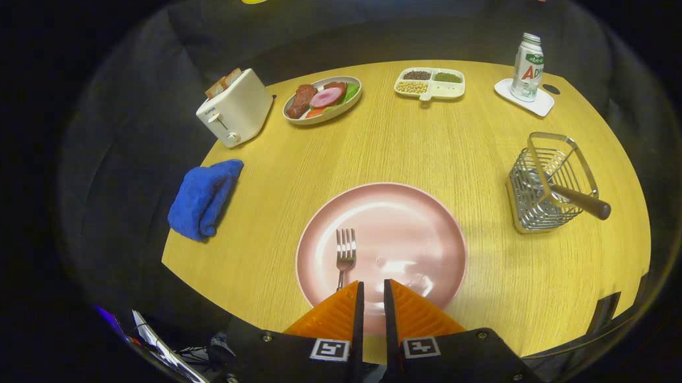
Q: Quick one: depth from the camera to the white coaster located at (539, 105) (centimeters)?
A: roughly 26.2 centimetres
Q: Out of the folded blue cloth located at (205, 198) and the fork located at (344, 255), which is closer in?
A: the fork
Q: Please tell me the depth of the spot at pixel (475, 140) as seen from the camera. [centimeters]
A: roughly 28.8 centimetres
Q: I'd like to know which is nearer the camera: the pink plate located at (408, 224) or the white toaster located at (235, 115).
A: the pink plate
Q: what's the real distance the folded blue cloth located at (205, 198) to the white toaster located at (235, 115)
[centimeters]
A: roughly 22.4 centimetres
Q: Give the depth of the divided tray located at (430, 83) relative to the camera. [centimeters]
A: roughly 38.3 centimetres
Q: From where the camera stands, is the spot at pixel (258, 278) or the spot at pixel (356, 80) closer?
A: the spot at pixel (258, 278)
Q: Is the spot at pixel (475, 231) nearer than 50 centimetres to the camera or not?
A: yep
